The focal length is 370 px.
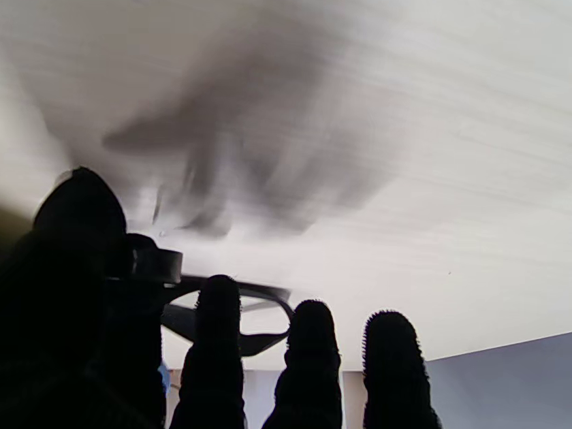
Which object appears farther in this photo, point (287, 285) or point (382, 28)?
point (287, 285)

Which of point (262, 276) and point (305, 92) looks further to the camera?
point (262, 276)

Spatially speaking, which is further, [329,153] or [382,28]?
[329,153]

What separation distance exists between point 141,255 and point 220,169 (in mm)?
41

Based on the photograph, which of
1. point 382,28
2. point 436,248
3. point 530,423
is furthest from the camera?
point 530,423

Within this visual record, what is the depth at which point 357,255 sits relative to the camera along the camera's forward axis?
21.4 centimetres

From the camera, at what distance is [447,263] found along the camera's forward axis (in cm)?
23.8

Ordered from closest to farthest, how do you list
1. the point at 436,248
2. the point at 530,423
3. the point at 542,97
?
the point at 542,97
the point at 436,248
the point at 530,423

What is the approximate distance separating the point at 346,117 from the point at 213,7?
0.05 meters

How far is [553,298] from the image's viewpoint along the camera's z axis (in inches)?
13.09

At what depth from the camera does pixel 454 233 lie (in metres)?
0.20

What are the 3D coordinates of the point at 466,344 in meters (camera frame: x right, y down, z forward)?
(0.225, 0.166, 0.519)

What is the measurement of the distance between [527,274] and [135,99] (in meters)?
0.27

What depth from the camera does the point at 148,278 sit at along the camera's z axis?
11.8cm

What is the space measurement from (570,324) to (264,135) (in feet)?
1.49

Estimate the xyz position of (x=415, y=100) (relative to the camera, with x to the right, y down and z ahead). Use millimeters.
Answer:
(36, -32, 114)

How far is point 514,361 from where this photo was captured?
73.7 cm

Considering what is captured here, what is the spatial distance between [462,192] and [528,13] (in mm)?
82

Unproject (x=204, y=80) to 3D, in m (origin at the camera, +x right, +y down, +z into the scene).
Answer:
(-0.021, -0.035, 0.096)

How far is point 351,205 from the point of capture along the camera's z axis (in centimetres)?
16.5

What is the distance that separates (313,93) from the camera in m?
0.11

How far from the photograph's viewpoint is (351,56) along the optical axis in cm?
9.7

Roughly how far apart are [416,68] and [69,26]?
0.09 metres
